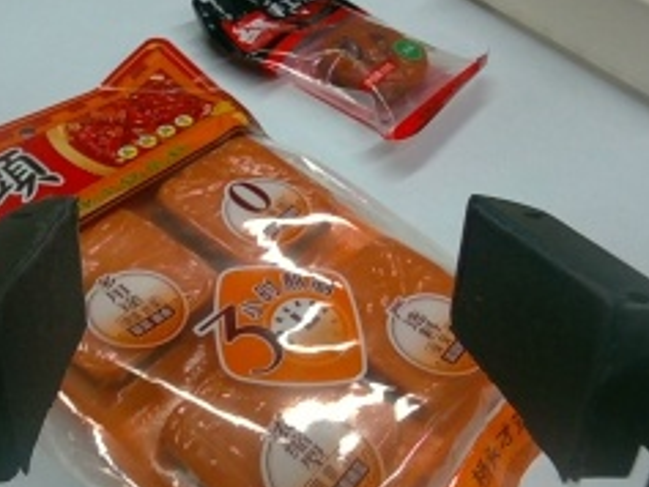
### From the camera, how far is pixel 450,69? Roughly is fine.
Roughly 0.34 metres.

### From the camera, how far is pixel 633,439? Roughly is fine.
Roughly 0.09 metres.

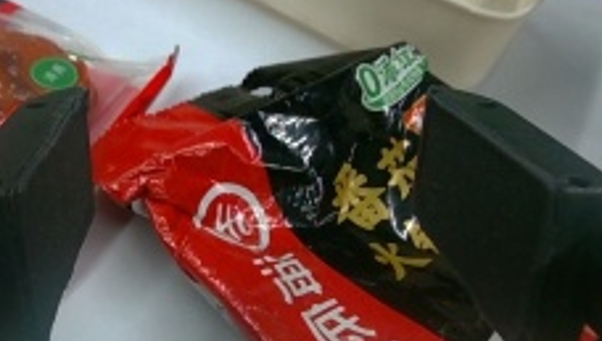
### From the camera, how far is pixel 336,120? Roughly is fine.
Roughly 0.22 metres.

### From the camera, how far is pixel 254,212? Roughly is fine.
Roughly 0.19 metres.

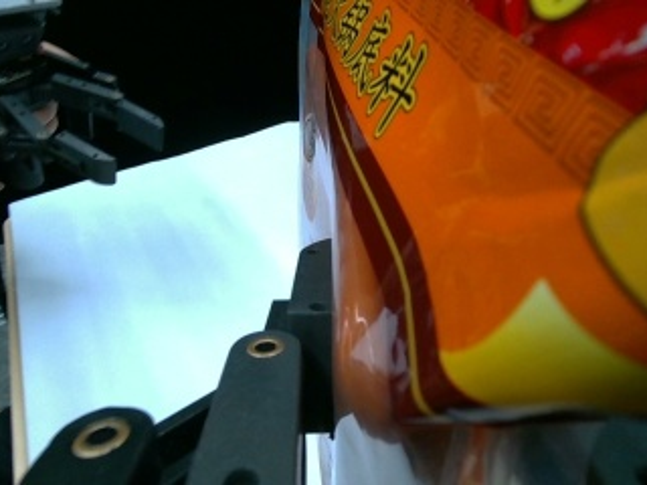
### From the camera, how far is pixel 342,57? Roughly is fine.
Roughly 0.09 metres.

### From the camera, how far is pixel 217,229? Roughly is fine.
Roughly 0.51 metres.

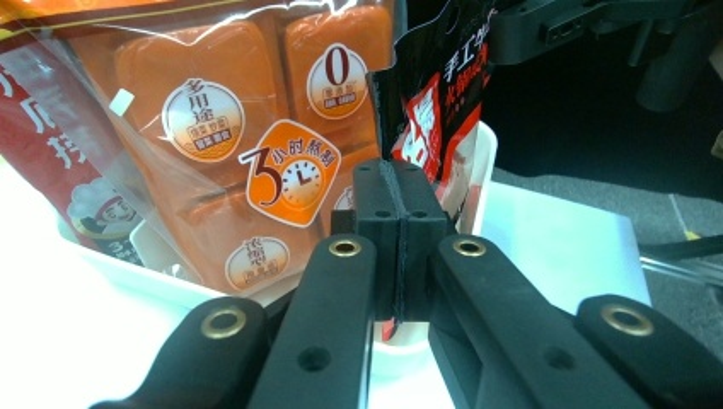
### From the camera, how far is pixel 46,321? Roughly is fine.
Roughly 0.22 metres.

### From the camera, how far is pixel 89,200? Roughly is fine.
Roughly 0.19 metres.

